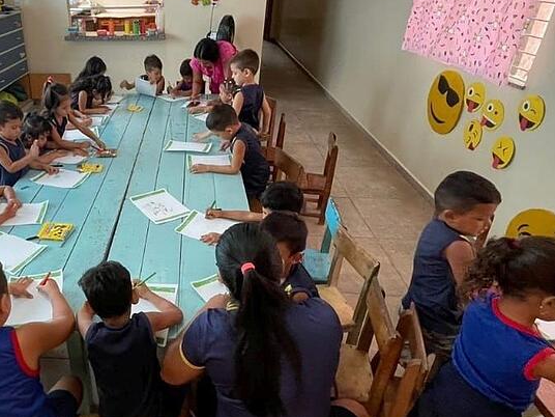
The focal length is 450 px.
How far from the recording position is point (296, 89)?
7.46 metres

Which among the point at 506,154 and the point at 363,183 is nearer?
the point at 506,154

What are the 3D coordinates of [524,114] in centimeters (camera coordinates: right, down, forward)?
(161, -61, 298)

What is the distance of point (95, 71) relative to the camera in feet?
12.4

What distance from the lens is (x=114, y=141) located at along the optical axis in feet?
9.58

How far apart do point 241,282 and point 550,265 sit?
0.82m

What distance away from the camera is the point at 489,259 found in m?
1.34

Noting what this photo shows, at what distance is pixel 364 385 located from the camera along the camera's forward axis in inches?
65.9

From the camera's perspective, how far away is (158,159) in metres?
2.69

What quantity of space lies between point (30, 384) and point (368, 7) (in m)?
5.44

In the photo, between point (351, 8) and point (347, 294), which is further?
point (351, 8)

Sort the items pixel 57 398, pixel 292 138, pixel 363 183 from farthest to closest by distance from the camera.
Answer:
pixel 292 138, pixel 363 183, pixel 57 398

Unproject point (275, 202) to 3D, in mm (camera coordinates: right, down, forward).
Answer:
(-8, -26, 2030)

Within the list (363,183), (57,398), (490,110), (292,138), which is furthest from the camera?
(292,138)

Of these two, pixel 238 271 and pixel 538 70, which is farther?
pixel 538 70

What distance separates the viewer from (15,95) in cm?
526

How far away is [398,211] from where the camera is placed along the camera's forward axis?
12.7 feet

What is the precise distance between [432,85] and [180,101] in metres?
2.24

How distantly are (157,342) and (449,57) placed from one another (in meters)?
3.31

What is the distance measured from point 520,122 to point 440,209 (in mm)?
1637

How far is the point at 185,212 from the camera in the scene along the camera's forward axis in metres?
2.11

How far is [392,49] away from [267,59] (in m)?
5.02

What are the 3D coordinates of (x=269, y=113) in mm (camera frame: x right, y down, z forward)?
(-64, -758, 3588)
